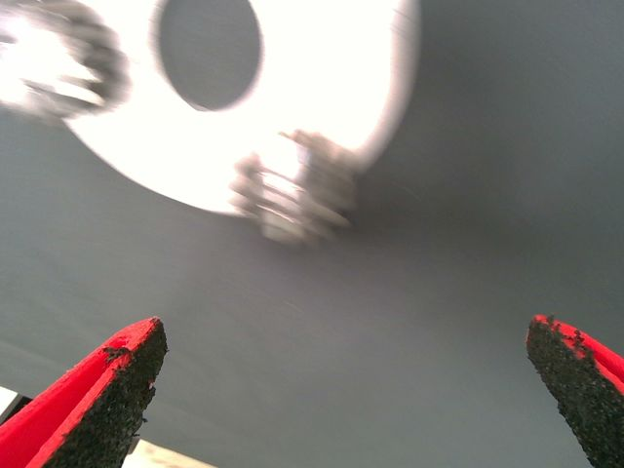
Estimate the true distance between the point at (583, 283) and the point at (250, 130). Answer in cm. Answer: 17.1 cm
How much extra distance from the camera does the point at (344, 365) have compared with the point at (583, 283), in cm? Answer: 5.1 cm
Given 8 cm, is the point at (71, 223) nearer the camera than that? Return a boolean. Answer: false
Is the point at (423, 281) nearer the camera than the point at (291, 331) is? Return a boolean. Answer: true
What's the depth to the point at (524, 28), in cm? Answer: 12.5 cm
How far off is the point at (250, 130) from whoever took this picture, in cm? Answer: 15.0 cm
